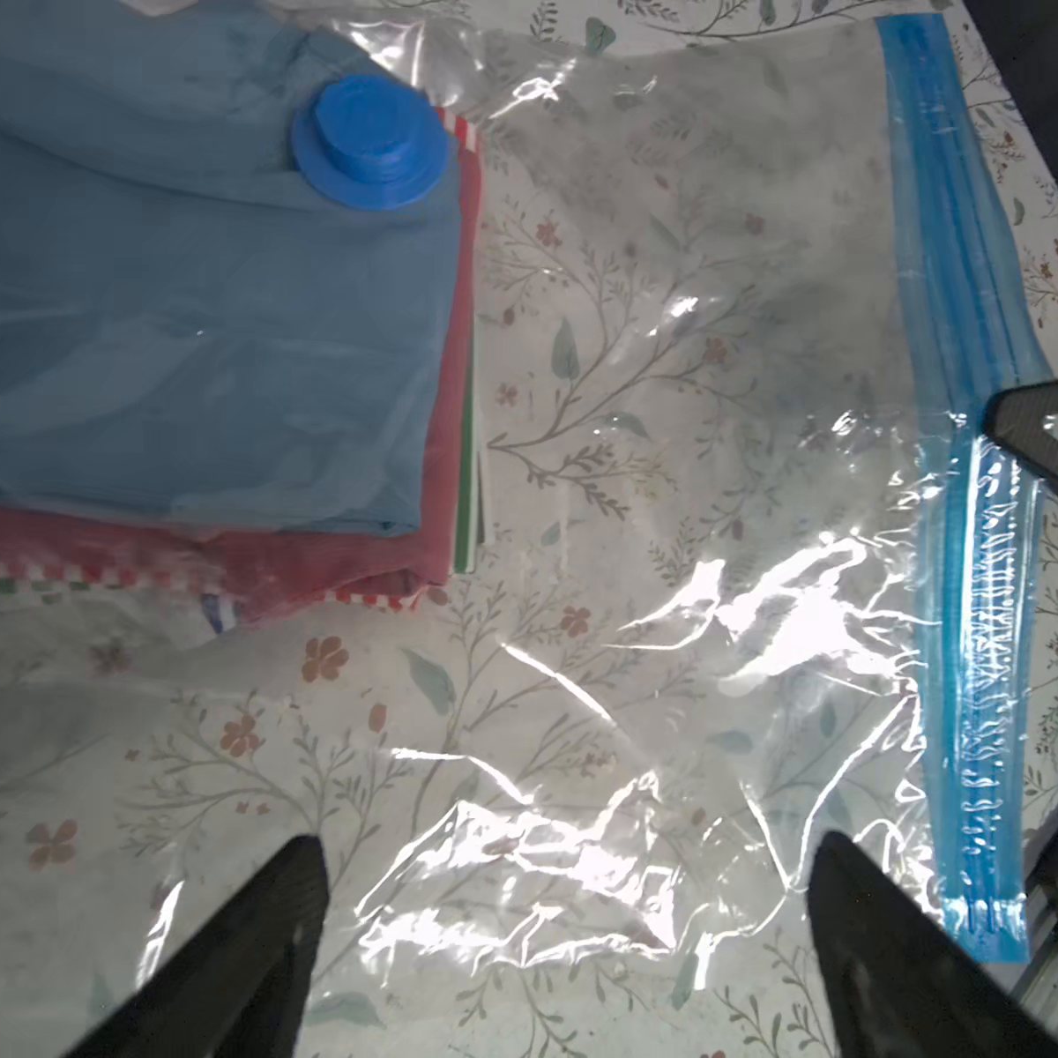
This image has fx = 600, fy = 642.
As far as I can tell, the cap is 0.198 m from the camera.
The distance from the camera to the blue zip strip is 0.211 m.
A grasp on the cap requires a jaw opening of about 0.049 m.
